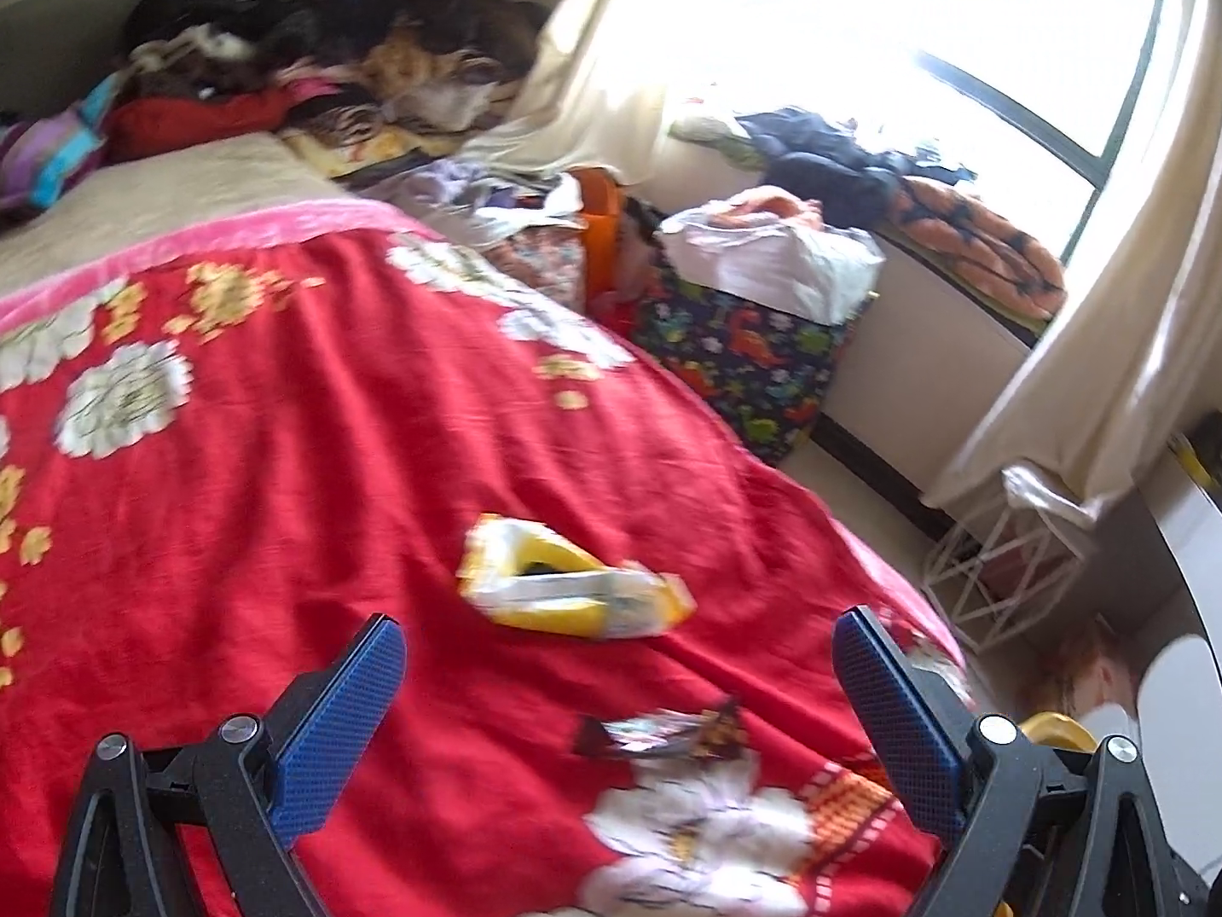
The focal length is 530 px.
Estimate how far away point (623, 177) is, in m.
1.42
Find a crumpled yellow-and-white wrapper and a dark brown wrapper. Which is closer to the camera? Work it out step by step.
Crumpled yellow-and-white wrapper: at (565, 587), depth ≈ 22.2 cm
Dark brown wrapper: at (663, 736), depth ≈ 19.5 cm
Depths: 19.5 < 22.2
Closer: dark brown wrapper
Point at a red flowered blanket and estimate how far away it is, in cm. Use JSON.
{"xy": [314, 531], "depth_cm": 20.7}
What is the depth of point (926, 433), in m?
1.29
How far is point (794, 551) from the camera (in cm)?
30.1
